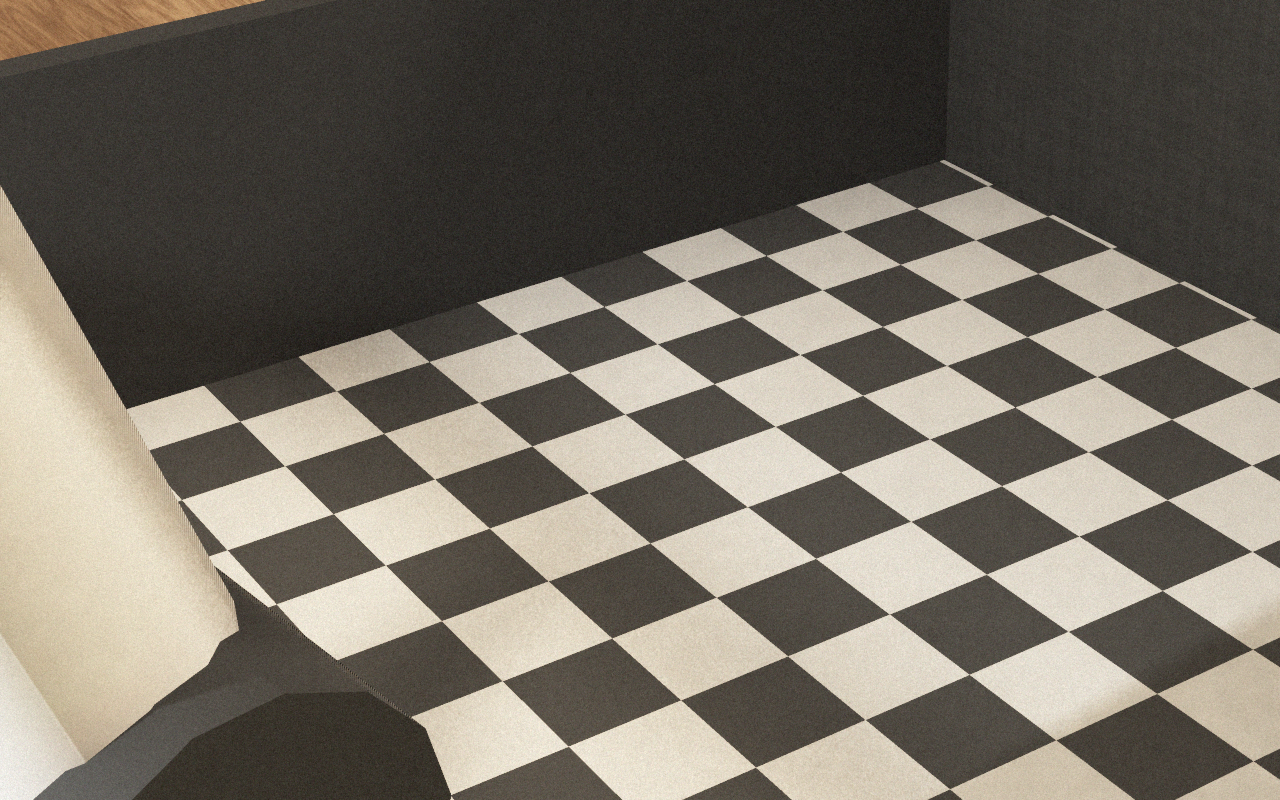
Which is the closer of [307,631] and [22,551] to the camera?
[22,551]

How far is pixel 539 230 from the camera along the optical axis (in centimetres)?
116.1

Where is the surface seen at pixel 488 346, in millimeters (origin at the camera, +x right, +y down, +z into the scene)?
(-72, -26, 1117)

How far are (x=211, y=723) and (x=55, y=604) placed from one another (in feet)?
0.136

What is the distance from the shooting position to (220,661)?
49.1 centimetres

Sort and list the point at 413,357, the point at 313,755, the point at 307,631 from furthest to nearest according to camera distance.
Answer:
the point at 413,357 > the point at 307,631 > the point at 313,755

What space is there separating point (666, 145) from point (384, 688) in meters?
0.400

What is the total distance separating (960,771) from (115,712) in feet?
1.374

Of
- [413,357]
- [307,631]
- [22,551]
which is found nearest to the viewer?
[22,551]

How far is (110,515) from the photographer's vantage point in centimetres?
45.9

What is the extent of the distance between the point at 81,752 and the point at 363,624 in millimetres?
443

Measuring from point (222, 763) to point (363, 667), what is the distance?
0.417 meters

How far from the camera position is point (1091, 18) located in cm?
115.5

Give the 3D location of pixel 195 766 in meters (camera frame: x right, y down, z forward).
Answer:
(-0.089, 0.074, 0.471)

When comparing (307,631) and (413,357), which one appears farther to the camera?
(413,357)

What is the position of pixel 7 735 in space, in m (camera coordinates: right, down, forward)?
(-0.126, 0.067, 0.467)

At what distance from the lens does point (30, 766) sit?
1.554 ft

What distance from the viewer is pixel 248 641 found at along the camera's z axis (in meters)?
0.502

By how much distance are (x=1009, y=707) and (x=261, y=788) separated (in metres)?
0.429

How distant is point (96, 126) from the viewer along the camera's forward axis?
101.1 centimetres

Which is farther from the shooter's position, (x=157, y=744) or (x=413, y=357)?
(x=413, y=357)

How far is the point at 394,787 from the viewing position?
0.511m

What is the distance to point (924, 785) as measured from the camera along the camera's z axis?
0.818 metres
